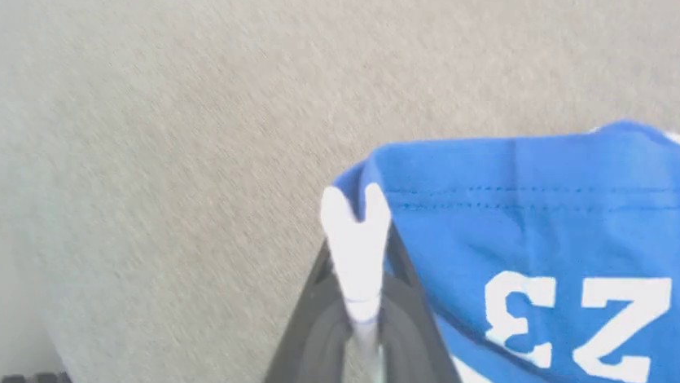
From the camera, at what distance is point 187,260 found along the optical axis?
24.1 centimetres

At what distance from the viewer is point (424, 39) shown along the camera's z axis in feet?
0.91

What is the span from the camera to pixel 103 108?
0.957ft

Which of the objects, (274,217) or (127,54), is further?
(127,54)

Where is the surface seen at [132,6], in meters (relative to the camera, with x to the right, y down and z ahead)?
(-0.169, -0.152, 0.327)

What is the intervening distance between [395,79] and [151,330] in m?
0.21

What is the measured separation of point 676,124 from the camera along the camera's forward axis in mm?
240

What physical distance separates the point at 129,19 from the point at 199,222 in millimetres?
192

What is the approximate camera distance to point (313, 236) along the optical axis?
0.23 meters

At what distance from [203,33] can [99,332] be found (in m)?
0.22

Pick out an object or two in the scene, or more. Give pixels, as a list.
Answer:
- shorts (600, 242)

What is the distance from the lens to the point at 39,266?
26.7cm

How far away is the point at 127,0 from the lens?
33.1cm

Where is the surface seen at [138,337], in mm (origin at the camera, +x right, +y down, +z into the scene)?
(-116, 85, 236)

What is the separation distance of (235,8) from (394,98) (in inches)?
5.87

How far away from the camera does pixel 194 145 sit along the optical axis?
266 mm

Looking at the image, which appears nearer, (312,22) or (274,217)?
(274,217)
